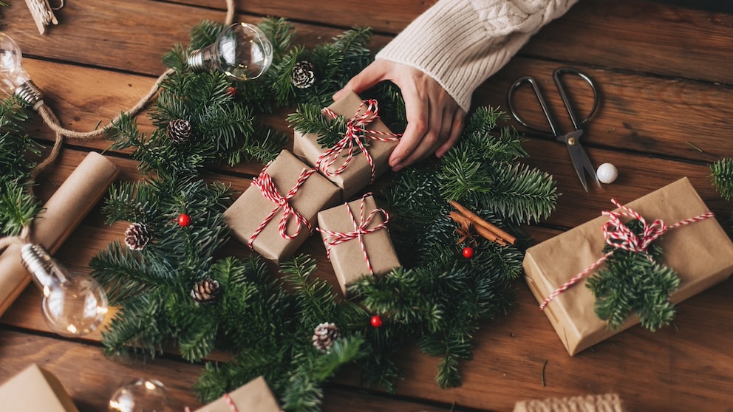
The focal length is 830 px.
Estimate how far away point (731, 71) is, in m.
0.935
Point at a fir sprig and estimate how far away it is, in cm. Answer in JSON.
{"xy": [635, 286], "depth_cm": 76.9}
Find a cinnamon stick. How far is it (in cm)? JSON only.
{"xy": [483, 223], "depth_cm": 83.2}
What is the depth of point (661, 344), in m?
0.827
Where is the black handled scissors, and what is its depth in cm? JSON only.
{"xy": [556, 131], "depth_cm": 90.1}
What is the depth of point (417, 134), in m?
0.849
